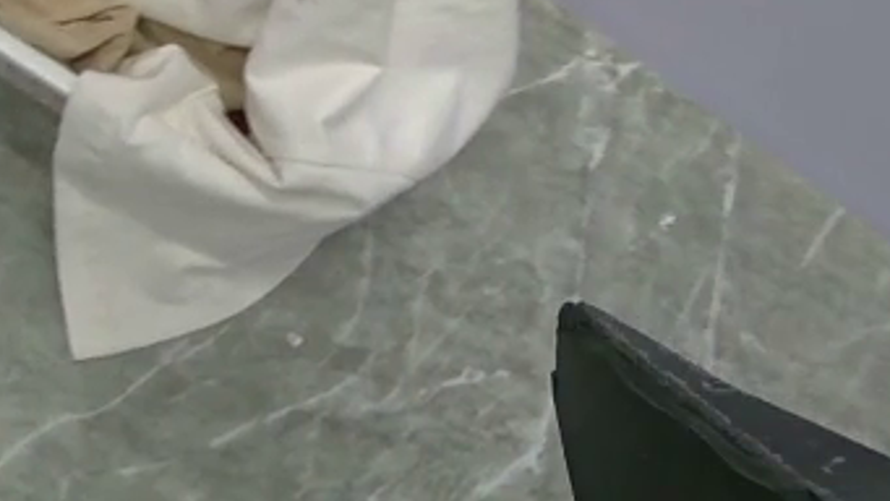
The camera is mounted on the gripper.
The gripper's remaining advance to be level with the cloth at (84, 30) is 23.0 centimetres.
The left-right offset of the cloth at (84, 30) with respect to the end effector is 8.3 centimetres left.
